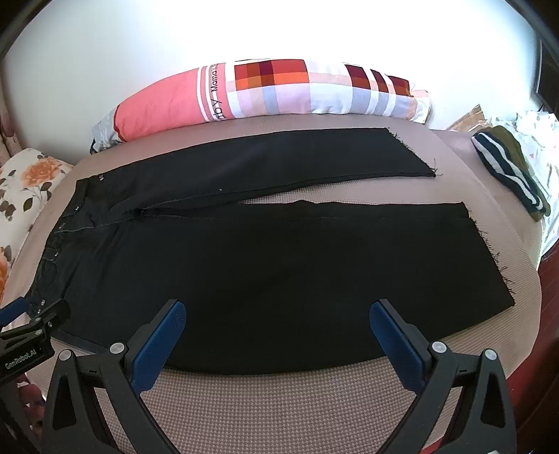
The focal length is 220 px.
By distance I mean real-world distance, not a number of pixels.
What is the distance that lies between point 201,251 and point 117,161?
431 millimetres

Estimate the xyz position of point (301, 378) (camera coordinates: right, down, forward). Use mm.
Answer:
(18, 122, 147)

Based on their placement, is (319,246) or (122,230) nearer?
(319,246)

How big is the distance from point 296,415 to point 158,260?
0.725 feet

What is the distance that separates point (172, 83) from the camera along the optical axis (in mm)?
434

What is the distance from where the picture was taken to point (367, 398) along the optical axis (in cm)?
12.7

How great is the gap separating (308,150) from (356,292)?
265mm

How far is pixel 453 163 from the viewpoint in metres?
0.365

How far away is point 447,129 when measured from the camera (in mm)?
561

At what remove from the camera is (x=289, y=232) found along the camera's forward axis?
9.77 inches

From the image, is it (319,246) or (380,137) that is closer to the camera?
(319,246)

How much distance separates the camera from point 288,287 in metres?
0.204

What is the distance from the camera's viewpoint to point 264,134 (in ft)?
1.386

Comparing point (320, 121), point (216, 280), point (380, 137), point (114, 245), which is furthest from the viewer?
point (320, 121)

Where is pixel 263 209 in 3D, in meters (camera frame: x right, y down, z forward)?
(-0.020, -0.022, 0.276)

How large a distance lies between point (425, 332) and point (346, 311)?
0.284ft

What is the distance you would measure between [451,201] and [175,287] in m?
0.421

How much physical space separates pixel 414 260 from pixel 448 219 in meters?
0.115

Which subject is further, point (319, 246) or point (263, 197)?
point (263, 197)

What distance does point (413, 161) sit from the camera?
35.5 centimetres

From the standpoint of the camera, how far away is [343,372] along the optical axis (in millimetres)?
147

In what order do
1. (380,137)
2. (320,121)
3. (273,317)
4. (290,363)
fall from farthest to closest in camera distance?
(320,121)
(380,137)
(273,317)
(290,363)

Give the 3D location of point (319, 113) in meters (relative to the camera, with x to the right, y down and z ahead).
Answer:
(0.102, -0.293, 0.506)
